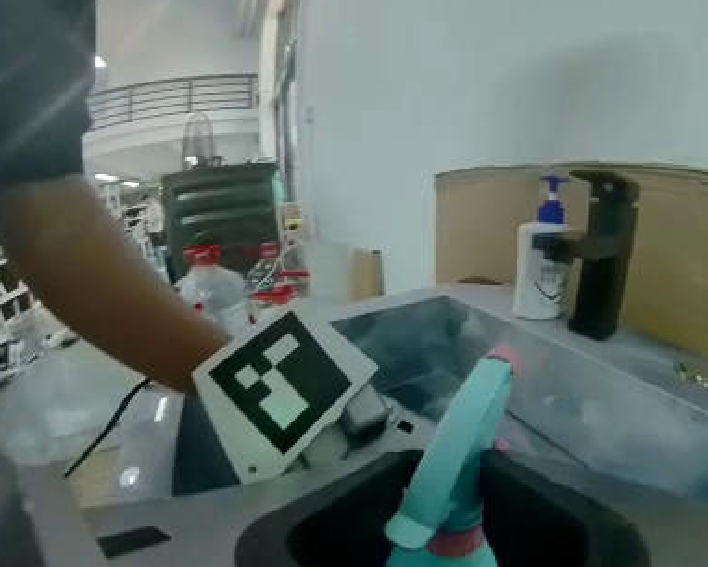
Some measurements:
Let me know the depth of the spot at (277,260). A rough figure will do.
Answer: 120 cm
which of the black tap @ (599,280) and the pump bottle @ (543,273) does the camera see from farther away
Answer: The pump bottle
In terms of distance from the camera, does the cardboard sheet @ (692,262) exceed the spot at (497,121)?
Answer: No
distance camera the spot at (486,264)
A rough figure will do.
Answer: 52 cm
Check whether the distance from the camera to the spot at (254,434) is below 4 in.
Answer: No
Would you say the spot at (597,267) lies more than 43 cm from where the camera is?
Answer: No
